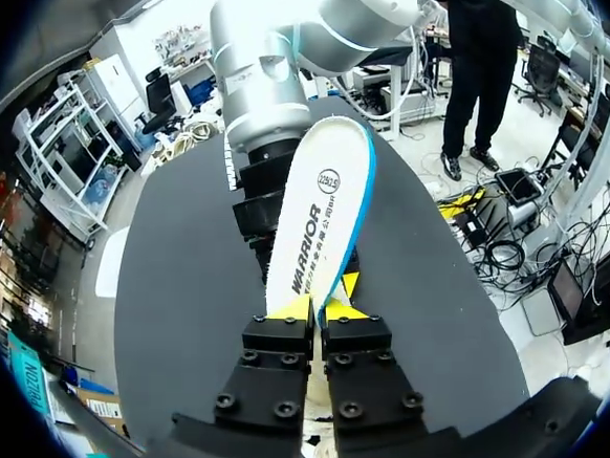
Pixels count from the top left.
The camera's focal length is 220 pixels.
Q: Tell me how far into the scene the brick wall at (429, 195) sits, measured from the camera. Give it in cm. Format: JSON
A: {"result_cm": null}
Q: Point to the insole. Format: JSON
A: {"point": [319, 206]}
